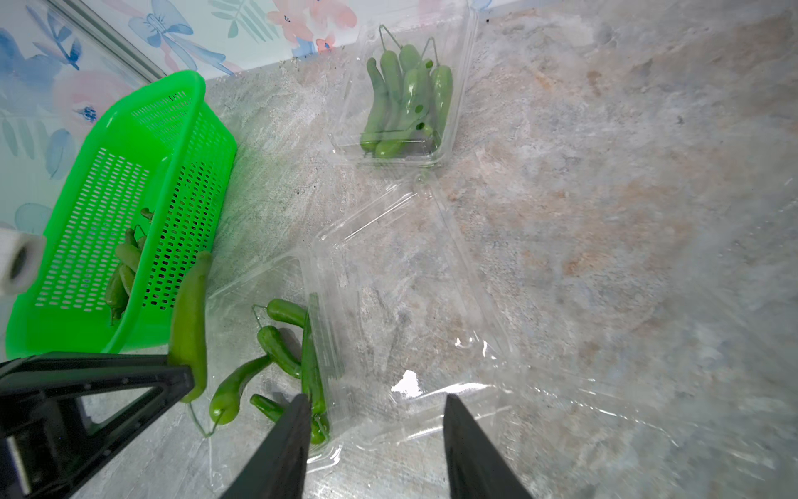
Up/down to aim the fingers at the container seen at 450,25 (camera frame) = up
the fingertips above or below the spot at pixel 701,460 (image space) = above
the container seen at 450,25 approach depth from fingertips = 36 cm
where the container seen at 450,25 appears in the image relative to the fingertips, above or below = above
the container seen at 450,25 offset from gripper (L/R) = right: 8 cm
